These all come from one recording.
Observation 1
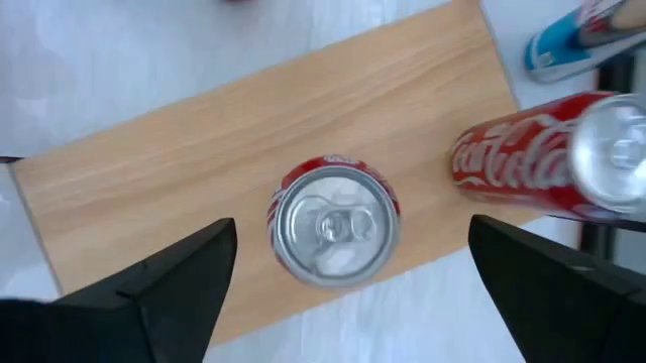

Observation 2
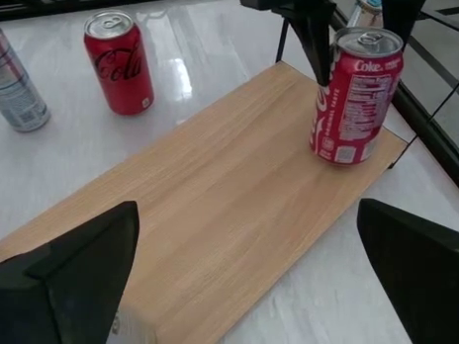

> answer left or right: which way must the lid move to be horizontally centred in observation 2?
right
